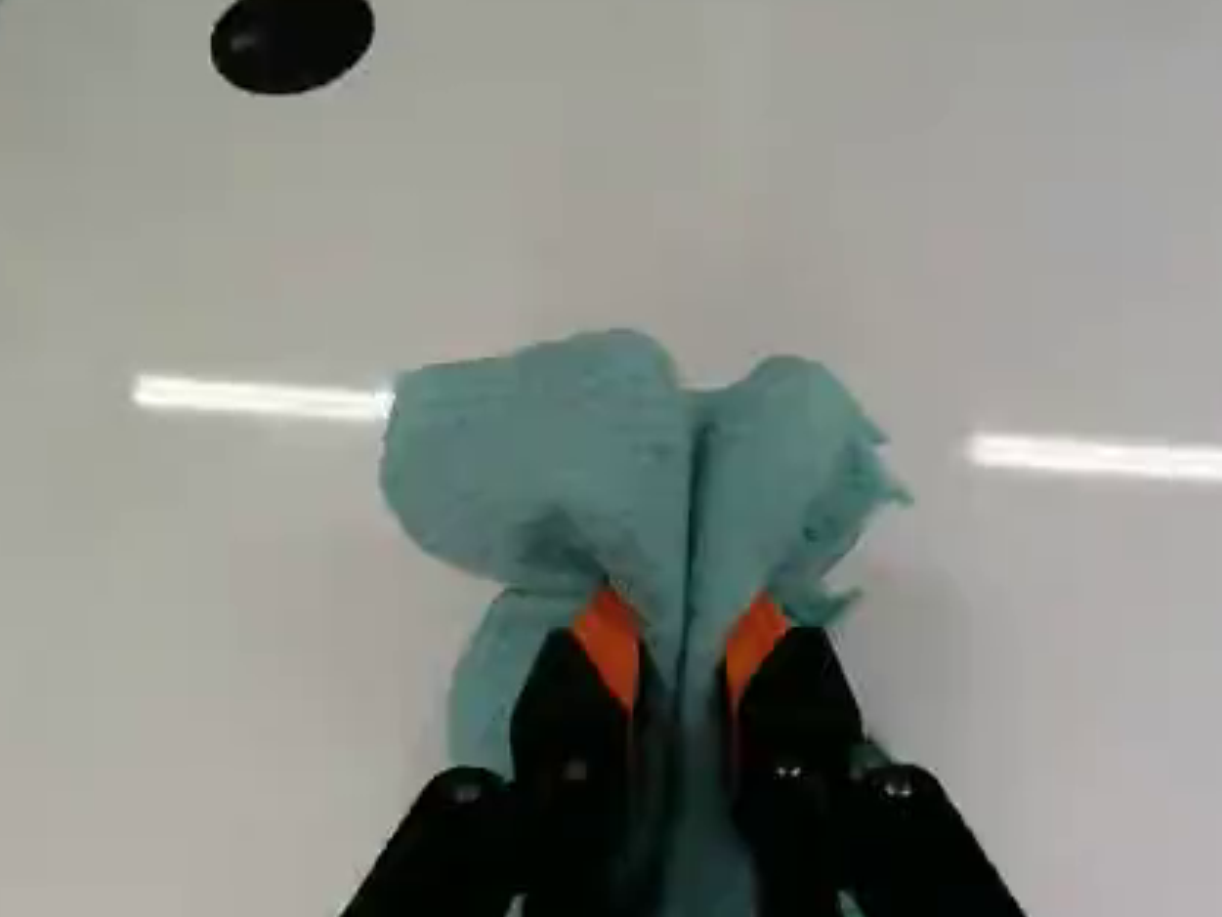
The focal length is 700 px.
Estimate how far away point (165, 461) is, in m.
0.28
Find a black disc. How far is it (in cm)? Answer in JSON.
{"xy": [294, 36], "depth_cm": 37.1}
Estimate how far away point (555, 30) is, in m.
0.38
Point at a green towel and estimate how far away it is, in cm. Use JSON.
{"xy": [719, 514], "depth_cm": 15.3}
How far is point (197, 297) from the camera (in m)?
0.31
